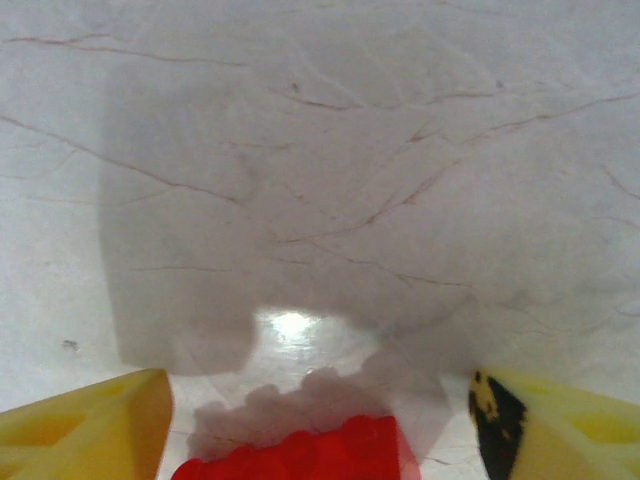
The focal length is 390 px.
[request] How far is the red lego displaced sideways from the gripper fingers?
[reply] 1.0 cm right.
[request] how far up or down should you move the gripper, in its own frame, to line up on the red lego?
[reply] 0.5 cm down.
